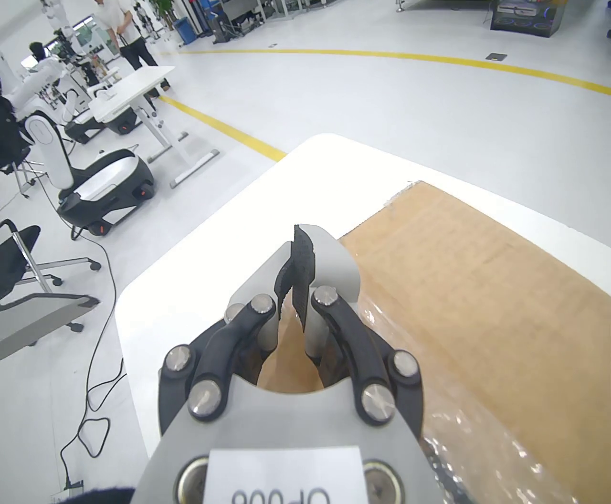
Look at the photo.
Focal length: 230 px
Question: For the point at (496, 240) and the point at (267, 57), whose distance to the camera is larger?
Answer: point at (267, 57)

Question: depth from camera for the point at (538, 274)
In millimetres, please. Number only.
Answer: 112

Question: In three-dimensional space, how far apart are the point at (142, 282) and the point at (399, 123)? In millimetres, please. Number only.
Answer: 1563

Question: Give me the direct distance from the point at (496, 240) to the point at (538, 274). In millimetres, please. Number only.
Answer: 27

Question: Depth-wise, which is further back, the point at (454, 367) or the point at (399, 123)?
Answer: point at (399, 123)

